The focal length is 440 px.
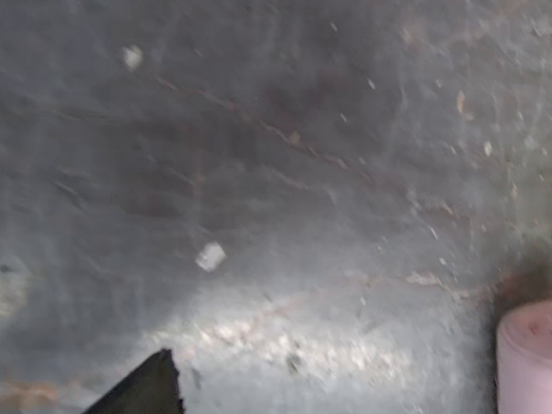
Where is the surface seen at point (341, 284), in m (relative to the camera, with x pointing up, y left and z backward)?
(-0.025, -0.024, -0.158)

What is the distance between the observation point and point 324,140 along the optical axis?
14.5 cm

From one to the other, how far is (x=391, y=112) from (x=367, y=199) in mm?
30

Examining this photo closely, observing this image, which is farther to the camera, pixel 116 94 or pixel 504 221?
pixel 504 221

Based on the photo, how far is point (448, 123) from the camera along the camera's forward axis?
15.2 cm

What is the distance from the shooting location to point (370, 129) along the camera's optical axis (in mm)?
147

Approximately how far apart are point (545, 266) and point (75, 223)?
17.4cm

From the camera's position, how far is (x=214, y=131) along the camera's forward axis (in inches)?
5.48

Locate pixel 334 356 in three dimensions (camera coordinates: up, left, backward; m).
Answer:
(-0.049, -0.023, -0.163)

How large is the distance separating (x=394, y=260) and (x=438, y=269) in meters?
0.020

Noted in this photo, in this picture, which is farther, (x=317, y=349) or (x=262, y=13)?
(x=317, y=349)

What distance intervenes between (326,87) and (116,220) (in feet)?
0.235

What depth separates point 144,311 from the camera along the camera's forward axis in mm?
148

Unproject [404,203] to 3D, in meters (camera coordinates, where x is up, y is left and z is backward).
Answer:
(0.001, -0.048, -0.156)

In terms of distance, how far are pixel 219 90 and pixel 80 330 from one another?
0.243 ft

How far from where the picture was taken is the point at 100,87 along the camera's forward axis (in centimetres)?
13.2

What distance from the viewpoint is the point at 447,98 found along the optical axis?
150 mm

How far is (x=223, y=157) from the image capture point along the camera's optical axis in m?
0.141

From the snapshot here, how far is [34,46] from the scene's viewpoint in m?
0.127

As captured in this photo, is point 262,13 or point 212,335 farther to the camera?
point 212,335
